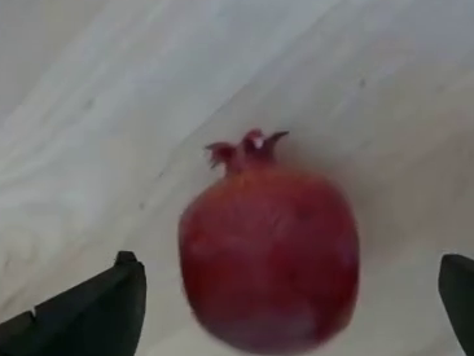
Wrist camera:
**Question:** Check the distance from my fingertips to the dark red round fruit at (270, 238). (Unit: inches)
**Answer:** 0.9 inches

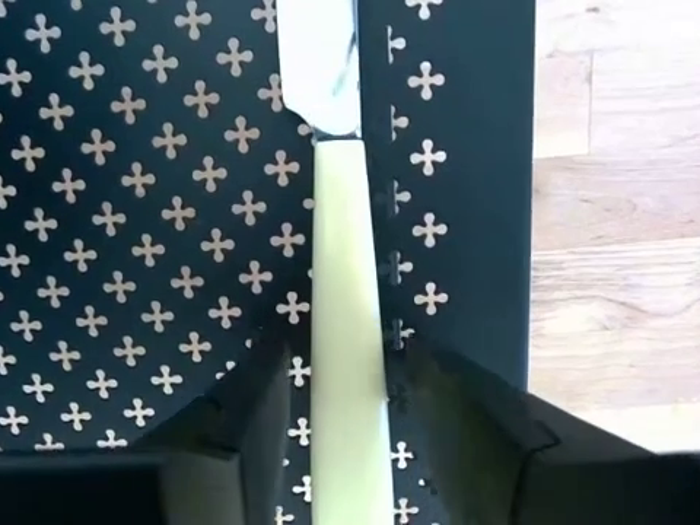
**Question:** Check the distance from my fingertips to the pale knife at (340, 248). (Unit: inches)
**Answer:** 1.0 inches

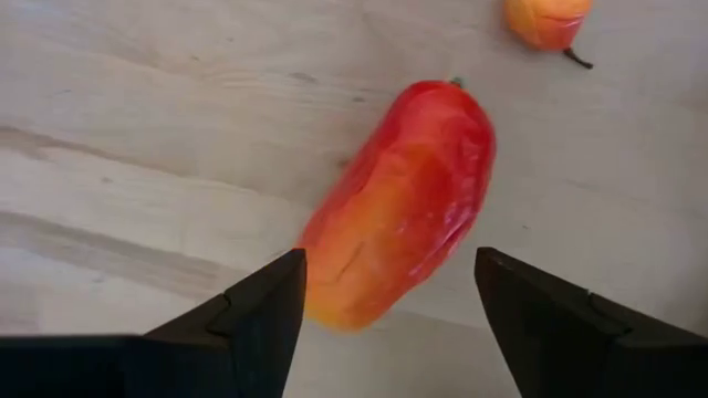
**Question:** Check the distance from my fingertips to the elongated red-orange fruit at (401, 203). (Unit: inches)
**Answer:** 1.3 inches

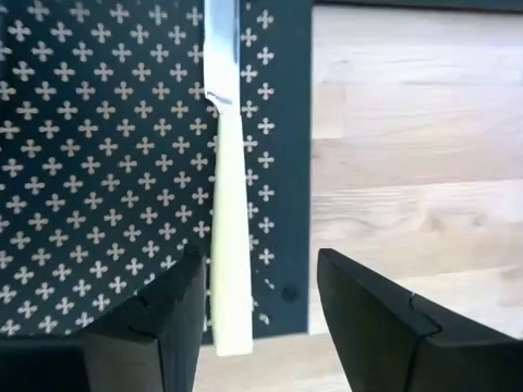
**Question:** Check the distance from my fingertips to the pale knife at (227, 196). (Unit: inches)
**Answer:** 2.2 inches

